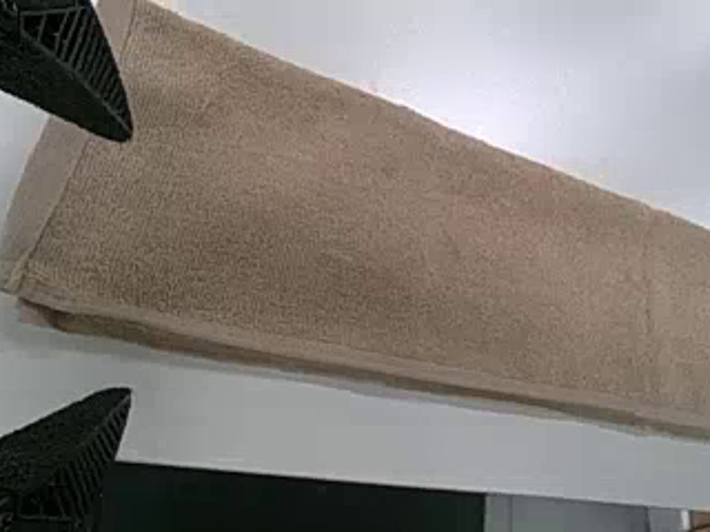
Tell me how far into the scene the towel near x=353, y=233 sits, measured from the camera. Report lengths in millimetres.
That's 275 mm.
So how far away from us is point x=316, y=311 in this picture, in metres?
Estimated at 0.253 m.
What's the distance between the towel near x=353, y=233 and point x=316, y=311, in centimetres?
About 5.1 cm, straight-line.
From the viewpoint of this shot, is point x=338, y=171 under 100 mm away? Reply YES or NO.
NO
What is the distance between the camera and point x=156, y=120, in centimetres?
I'd say 23.6 cm.
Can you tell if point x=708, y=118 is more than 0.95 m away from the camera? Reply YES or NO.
NO
